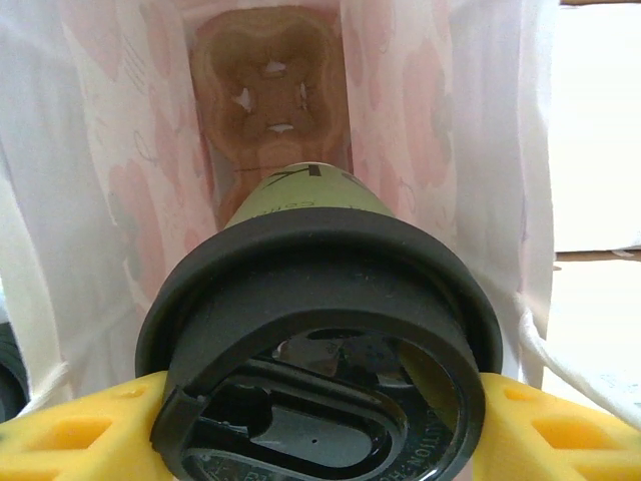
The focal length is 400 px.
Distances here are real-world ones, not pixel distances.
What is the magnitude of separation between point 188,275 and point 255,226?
0.054 ft

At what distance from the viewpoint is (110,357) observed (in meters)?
0.116

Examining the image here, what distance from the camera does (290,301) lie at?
69 mm

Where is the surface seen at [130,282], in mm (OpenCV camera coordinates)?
(-67, 13, 138)

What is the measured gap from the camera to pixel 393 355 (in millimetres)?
75

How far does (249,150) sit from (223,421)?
238mm

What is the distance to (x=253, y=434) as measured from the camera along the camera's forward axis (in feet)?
0.260

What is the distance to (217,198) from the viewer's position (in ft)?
0.964

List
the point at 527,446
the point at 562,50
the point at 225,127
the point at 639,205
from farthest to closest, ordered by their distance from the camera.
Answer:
the point at 639,205 → the point at 562,50 → the point at 225,127 → the point at 527,446

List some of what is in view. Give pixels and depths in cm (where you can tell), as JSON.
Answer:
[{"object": "takeout coffee", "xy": [321, 291], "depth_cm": 7.0}, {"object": "pulp cup carrier", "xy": [268, 95], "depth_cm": 31.2}, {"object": "paper bag", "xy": [451, 130]}]

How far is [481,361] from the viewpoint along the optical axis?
9.2 centimetres

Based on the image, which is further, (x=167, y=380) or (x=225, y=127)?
(x=225, y=127)

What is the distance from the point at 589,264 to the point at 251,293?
0.402 metres

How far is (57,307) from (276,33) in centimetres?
24.4

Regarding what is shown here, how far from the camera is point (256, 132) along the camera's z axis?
30.3cm

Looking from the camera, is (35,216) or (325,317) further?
(35,216)

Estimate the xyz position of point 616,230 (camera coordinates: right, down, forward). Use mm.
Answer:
(262, -11, 345)

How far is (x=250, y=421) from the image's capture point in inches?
3.09
